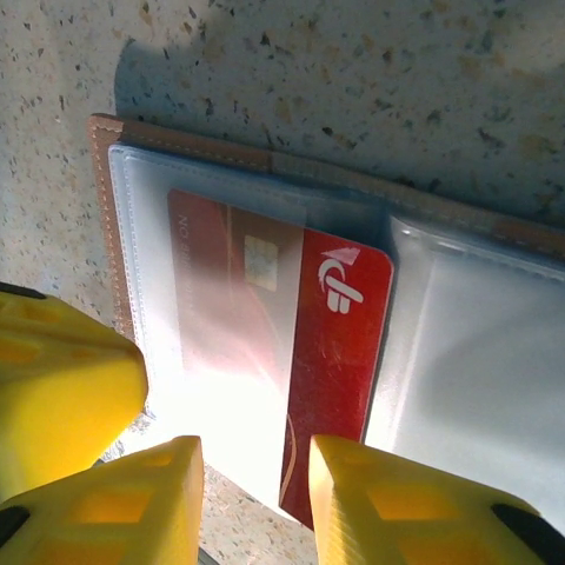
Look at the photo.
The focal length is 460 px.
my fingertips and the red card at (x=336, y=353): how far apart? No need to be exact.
1 in

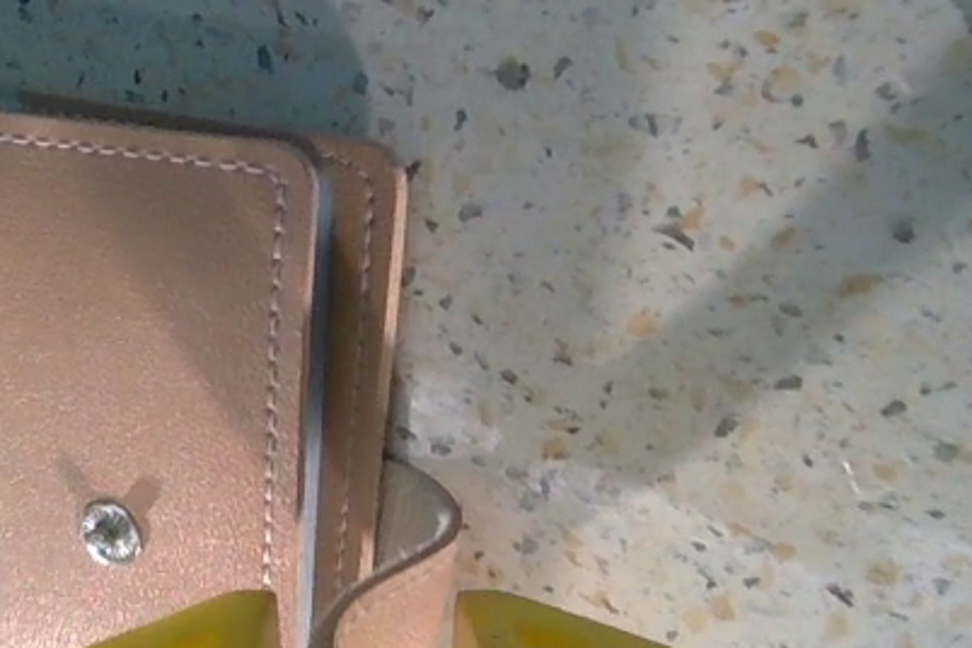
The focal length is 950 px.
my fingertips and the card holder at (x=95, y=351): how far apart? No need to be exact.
2 in

